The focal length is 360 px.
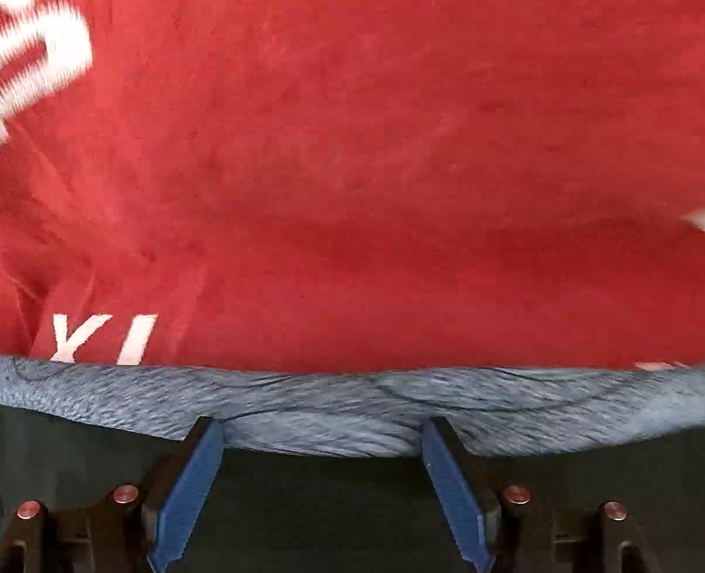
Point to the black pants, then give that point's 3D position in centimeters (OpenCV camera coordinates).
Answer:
(319, 560), at (-1.0, 9.8, 10.2)

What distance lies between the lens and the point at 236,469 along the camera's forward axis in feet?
0.385

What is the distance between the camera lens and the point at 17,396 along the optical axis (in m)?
0.121

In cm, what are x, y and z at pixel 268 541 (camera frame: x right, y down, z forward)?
(-2.9, 9.3, 10.5)

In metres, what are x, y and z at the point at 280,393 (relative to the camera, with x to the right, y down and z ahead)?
(-0.026, 0.039, 0.126)

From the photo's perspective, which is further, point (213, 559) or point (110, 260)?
point (110, 260)

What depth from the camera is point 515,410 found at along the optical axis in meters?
0.122

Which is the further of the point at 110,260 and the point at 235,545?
the point at 110,260

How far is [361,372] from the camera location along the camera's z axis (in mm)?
127

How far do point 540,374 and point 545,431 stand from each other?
0.075 ft

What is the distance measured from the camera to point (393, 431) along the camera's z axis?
4.75 inches

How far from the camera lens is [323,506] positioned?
0.366 feet

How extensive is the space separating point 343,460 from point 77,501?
0.408ft

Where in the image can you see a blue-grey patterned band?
(319, 403)

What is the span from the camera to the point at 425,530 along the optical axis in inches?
4.18

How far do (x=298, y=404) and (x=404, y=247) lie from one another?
70 mm

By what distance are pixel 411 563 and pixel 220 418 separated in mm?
91

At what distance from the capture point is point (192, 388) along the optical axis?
0.126 m

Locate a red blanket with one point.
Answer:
(319, 164)
